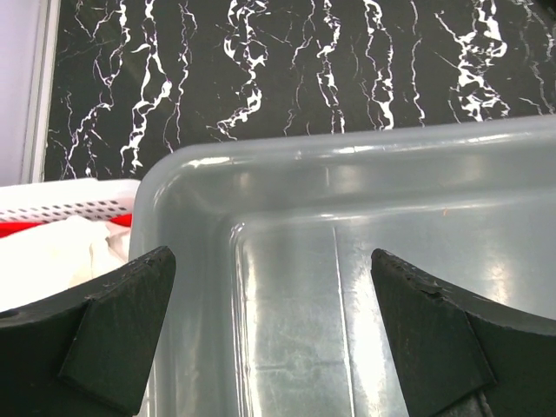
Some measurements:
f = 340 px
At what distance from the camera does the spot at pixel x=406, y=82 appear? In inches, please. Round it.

15 inches.

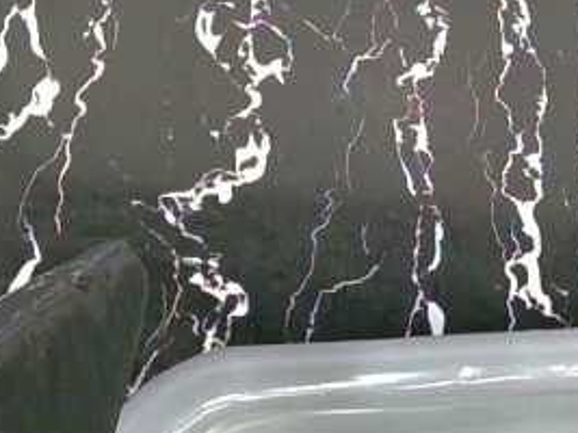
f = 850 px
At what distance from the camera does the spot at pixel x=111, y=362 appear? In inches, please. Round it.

5 inches.

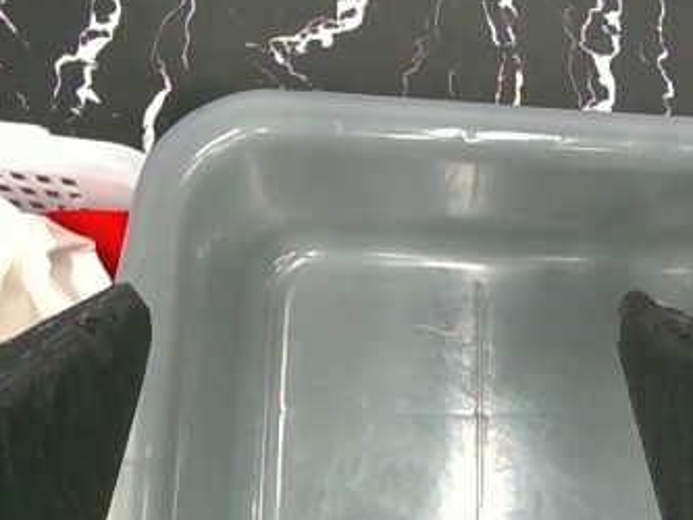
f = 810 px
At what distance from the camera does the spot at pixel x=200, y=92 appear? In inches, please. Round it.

17 inches.

